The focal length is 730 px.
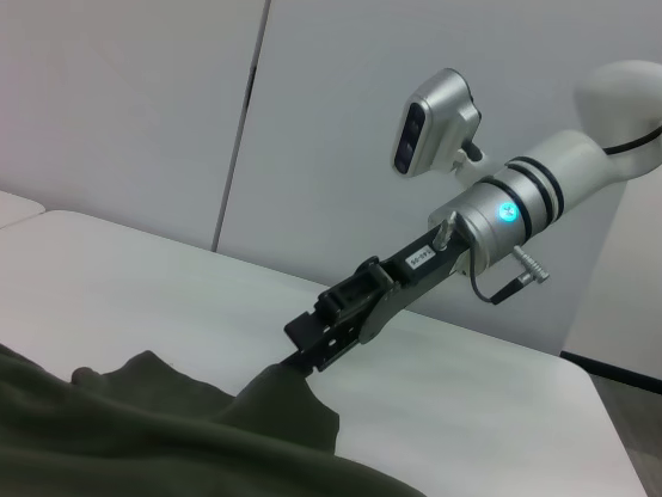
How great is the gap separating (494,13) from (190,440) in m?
0.494

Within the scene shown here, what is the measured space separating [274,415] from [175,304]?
20.2cm

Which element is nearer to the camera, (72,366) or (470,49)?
(72,366)

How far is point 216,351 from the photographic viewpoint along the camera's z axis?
21.98 inches

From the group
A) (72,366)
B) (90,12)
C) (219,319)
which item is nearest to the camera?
(72,366)

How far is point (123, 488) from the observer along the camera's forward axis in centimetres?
37.2

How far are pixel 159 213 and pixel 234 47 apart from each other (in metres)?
0.195

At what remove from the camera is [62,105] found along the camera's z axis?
30.34 inches

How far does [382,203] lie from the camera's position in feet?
2.477

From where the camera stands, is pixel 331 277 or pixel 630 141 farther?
pixel 331 277

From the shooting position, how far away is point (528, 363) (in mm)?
712

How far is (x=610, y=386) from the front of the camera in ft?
7.275

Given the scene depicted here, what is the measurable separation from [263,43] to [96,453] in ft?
1.529

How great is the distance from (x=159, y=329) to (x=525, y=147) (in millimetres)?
397

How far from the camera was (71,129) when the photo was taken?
30.55 inches

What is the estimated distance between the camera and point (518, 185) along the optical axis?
1.770ft

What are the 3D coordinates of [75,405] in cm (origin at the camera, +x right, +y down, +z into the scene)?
(-14.7, 9.0, 41.5)

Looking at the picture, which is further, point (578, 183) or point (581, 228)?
point (581, 228)

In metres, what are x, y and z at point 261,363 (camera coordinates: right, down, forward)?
(-0.054, 0.089, 0.558)

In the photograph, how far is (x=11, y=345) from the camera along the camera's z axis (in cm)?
48.7

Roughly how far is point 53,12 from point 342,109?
1.030 feet

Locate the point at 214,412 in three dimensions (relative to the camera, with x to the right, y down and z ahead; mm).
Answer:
(-75, 106, 465)

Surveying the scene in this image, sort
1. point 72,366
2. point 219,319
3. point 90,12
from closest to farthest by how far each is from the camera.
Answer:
point 72,366, point 219,319, point 90,12
